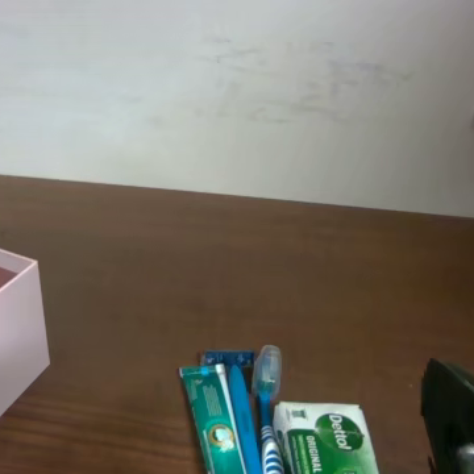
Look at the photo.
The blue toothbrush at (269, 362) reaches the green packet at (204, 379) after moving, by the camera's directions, 4.6 centimetres to the left, 1.2 centimetres down and 0.1 centimetres back.
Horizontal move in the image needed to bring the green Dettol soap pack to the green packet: left.
